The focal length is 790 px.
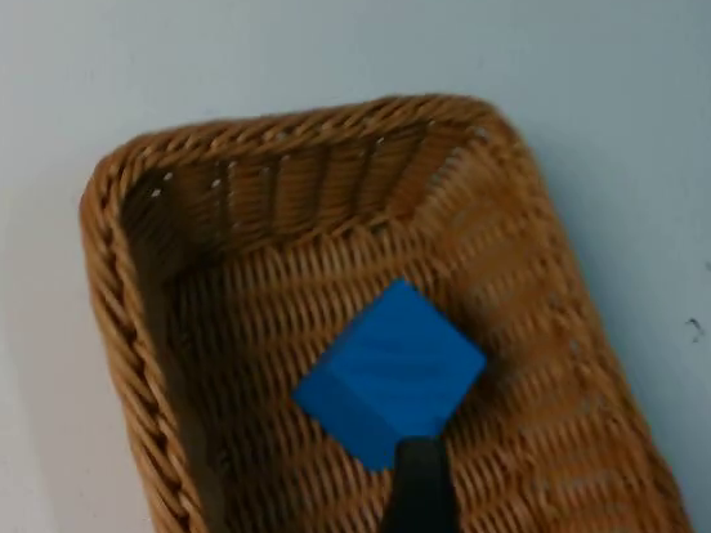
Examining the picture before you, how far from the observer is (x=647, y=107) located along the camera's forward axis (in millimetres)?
530

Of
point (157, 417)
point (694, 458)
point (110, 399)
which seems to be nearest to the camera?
point (157, 417)

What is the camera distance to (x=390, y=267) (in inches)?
15.62

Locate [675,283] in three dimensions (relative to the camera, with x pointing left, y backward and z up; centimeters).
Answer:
(-19.2, -47.9, -1.0)

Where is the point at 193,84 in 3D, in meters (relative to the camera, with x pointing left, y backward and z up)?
(0.083, -0.408, 0.094)

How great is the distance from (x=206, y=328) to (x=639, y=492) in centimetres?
19.5

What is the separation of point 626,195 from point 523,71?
100 mm

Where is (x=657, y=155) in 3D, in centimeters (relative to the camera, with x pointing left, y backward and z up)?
(-19.5, -51.6, 7.2)

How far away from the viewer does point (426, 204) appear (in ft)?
1.270

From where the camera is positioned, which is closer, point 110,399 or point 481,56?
point 110,399

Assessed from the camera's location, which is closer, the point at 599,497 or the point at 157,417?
the point at 157,417

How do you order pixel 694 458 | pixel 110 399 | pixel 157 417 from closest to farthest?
pixel 157 417
pixel 110 399
pixel 694 458

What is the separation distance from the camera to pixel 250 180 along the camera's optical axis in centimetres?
33.6

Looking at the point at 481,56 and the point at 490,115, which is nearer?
the point at 490,115

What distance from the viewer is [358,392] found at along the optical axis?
1.008ft

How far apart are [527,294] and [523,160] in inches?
2.41

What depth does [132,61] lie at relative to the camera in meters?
0.399

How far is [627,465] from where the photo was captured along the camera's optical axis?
32.8 centimetres

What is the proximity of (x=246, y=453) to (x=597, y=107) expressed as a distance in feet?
1.060

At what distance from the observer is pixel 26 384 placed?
1.073 feet

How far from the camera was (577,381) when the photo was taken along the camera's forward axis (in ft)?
1.117

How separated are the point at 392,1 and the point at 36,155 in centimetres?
23.2

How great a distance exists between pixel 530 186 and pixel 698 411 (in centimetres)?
18.8
